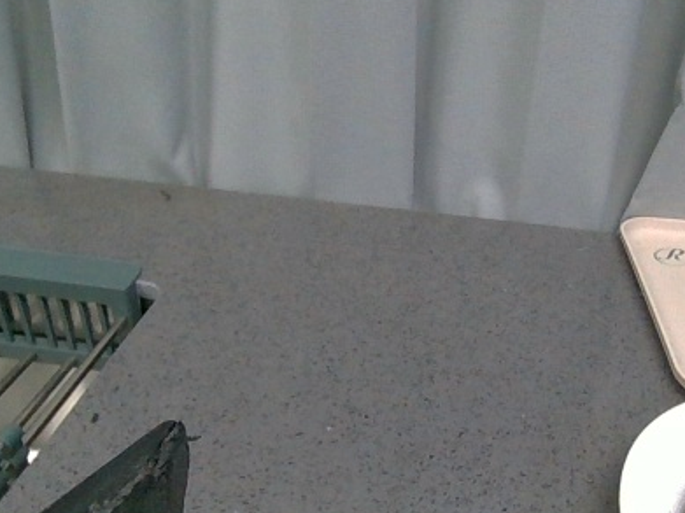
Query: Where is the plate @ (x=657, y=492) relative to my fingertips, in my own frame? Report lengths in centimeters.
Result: right: 12.0 centimeters / down: 19.2 centimeters / forward: 18.9 centimeters
